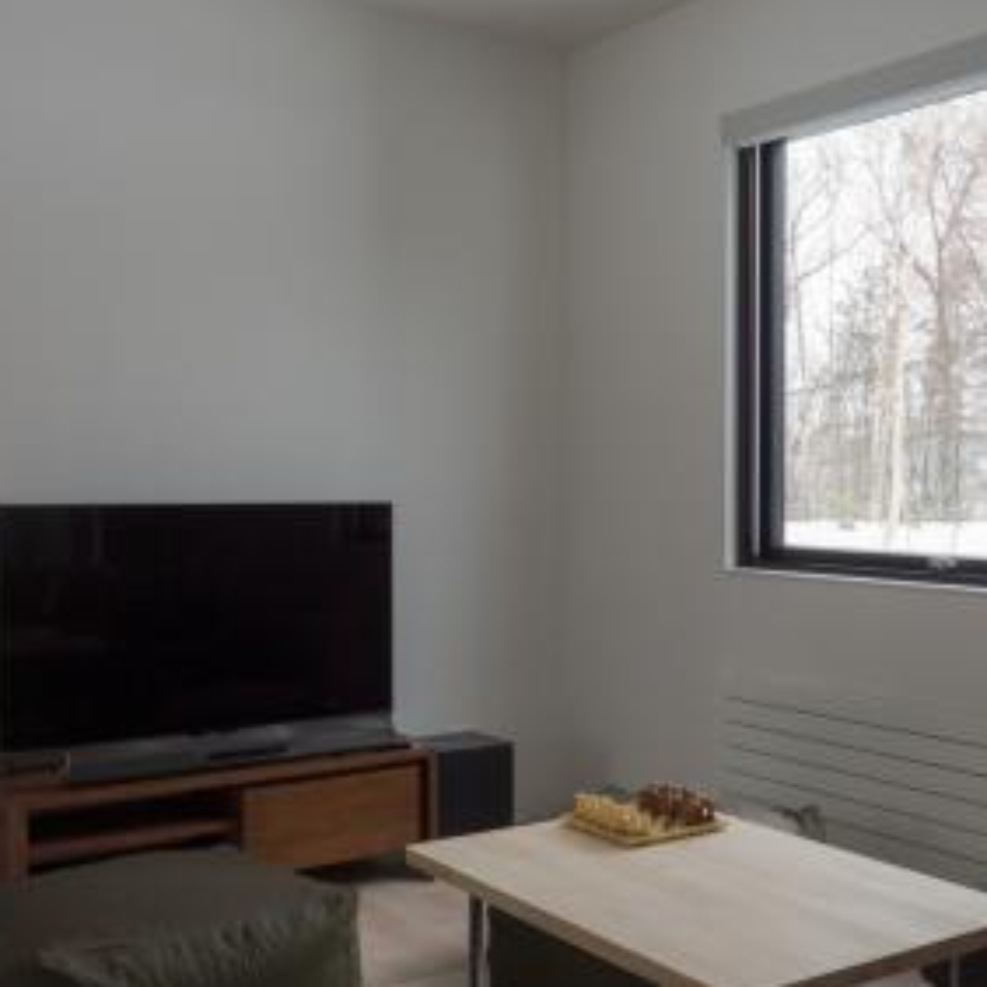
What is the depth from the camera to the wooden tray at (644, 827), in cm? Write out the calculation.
Edge pixels: (564, 814), (720, 832)
Real size across the line of sight ≈ 29.3 cm
Size in the image = sqrt((720 - 564)^2 + (832 - 814)^2) = 157 px
Focal length ≈ 1470 px
Distance from the camera = focal length * real size / size in the image = 1470 * 29.3 / 157 = 274.3 cm
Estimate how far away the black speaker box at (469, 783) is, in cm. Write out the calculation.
Edge pixels: (466, 730), (466, 834)
Real size across the line of sight ≈ 31.6 cm
Size in the image = 834 - 730 = 104 px
Distance from the camera = focal length * real size / size in the image = 1470 * 31.6 / 104 = 446.7 cm
